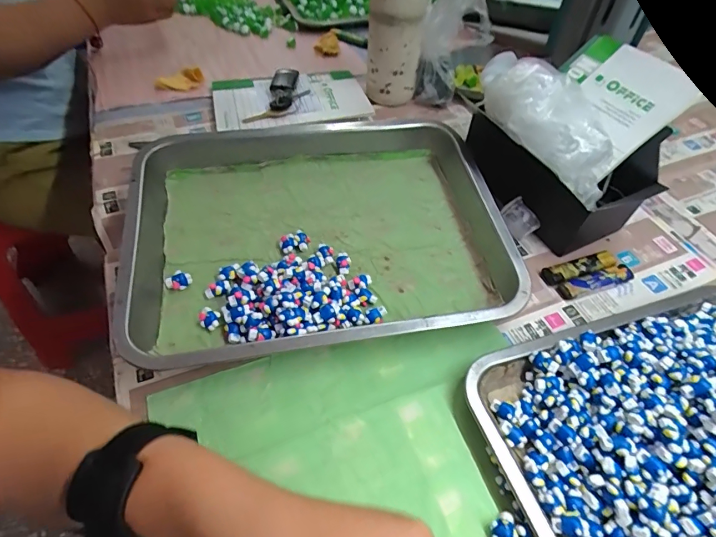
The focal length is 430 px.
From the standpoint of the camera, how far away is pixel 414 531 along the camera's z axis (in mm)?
175

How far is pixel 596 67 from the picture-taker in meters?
0.478

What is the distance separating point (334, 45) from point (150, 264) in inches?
18.31

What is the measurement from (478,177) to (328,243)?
0.173m

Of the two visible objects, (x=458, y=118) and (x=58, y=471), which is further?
(x=458, y=118)

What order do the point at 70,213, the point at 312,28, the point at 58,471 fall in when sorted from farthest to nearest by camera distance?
the point at 70,213
the point at 312,28
the point at 58,471

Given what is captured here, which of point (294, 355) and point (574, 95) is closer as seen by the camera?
point (294, 355)

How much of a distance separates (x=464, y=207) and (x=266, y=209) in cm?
21.2

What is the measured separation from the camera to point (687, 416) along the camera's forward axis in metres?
0.308

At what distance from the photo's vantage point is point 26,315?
41.76 inches

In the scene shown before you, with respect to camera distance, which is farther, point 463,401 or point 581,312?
point 581,312

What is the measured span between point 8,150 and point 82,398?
2.783 feet

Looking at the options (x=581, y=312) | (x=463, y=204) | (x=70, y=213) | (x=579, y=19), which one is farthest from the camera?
(x=70, y=213)

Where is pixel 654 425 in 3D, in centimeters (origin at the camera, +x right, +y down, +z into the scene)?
(21.2, 11.3, 30.5)

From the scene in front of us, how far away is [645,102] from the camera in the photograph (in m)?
0.441

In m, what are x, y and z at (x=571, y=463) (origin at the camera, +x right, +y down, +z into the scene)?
(0.157, 0.143, 0.312)

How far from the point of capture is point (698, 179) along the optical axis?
21.53 inches

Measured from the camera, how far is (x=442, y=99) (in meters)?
0.567

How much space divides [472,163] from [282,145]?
21.6cm

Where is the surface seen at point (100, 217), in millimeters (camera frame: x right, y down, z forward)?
(-284, -56, 468)

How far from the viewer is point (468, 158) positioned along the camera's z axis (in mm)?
463

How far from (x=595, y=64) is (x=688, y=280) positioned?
0.849 feet

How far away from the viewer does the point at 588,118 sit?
41.5 centimetres
